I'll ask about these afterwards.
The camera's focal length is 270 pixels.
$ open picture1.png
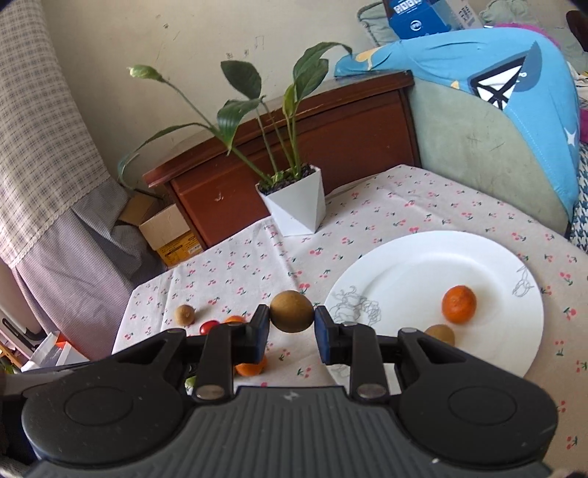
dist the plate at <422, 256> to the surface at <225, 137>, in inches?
8.9
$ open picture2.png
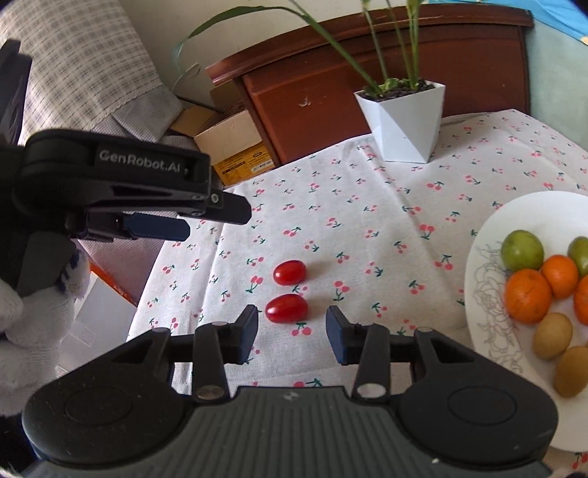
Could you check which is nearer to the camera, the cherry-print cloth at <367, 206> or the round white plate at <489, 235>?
round white plate
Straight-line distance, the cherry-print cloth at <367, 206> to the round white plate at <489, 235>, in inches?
4.7
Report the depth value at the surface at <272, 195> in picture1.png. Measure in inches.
14.2
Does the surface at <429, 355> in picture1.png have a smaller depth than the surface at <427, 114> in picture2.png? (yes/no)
Yes
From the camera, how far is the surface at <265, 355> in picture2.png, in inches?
7.1
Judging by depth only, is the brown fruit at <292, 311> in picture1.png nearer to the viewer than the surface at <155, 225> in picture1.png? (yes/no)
Yes
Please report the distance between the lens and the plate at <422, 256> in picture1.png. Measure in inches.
10.4
